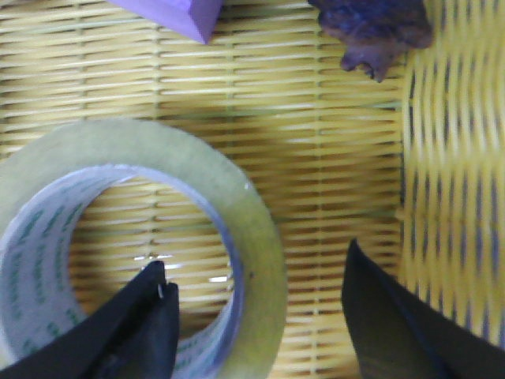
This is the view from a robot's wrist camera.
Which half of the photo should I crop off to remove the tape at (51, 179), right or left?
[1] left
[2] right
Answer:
[1]
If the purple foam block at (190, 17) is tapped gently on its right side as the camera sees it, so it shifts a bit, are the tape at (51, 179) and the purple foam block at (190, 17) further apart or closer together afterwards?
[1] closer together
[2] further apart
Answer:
[1]
